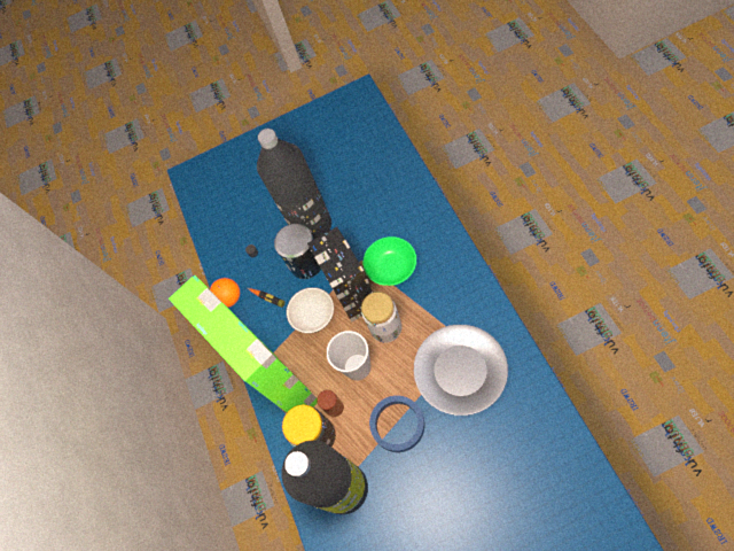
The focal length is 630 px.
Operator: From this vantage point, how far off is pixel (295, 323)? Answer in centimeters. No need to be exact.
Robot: 123
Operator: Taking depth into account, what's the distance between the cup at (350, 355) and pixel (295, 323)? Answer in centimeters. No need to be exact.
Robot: 13
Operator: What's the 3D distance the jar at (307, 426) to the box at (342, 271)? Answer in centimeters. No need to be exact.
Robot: 27
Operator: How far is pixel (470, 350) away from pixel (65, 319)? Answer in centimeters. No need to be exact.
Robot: 86
